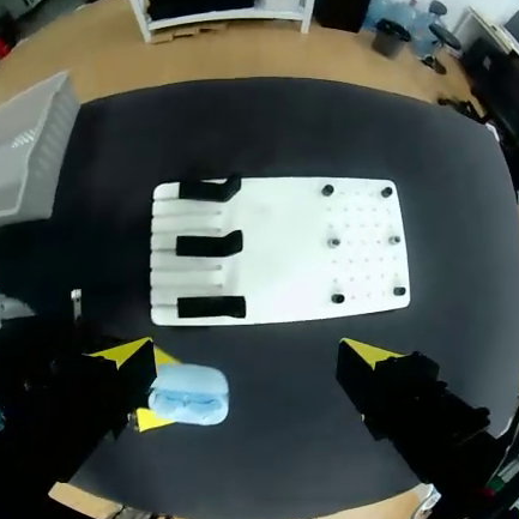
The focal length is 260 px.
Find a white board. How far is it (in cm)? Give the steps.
Pixel: (288, 271)
Endpoints: (276, 179), (281, 321)
Size in the image = sqrt((281 - 276)^2 + (321 - 179)^2) = 142 px
Physical size: about 15.7 cm
Depth = focal length * physical size / size in the image = 260 * 15.7 / 142 = 28.7 cm
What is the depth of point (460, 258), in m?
0.278
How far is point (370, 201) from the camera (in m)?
0.279
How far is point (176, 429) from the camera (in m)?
0.237
